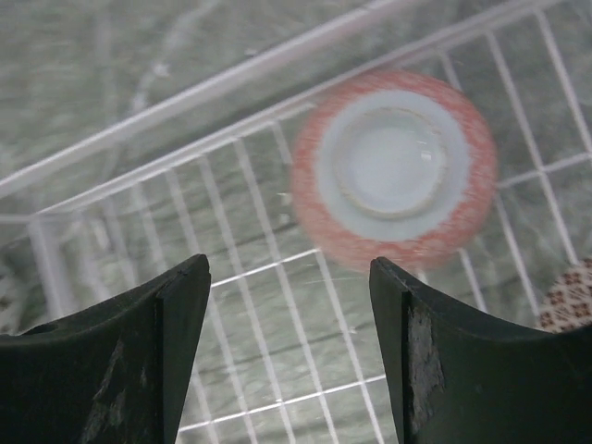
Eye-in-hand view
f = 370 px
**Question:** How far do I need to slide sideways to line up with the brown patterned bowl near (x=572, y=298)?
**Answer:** 18 cm right

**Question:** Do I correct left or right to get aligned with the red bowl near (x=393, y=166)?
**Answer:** right

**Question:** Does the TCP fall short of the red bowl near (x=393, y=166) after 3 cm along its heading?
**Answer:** yes

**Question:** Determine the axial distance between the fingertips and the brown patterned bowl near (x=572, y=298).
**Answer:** 3 cm

